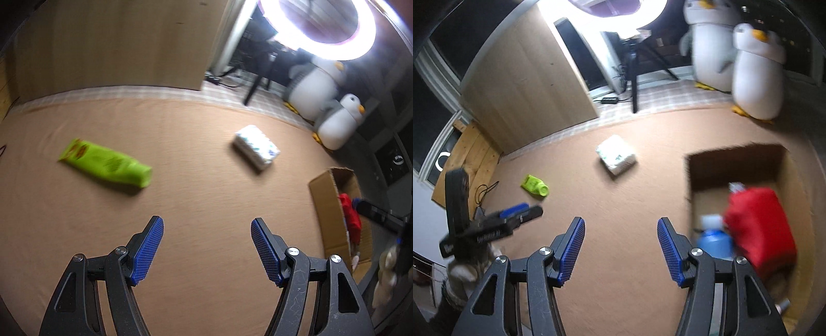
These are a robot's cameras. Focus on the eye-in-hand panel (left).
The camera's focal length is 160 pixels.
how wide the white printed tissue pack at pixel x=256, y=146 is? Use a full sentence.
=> The white printed tissue pack at pixel x=256, y=146 has a width of 0.078 metres.
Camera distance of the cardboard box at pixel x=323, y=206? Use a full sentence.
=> The image puts the cardboard box at pixel x=323, y=206 at a depth of 0.245 metres.
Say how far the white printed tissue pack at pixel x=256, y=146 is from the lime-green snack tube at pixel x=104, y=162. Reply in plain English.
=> Straight-line distance, the white printed tissue pack at pixel x=256, y=146 to the lime-green snack tube at pixel x=104, y=162: 0.229 metres.
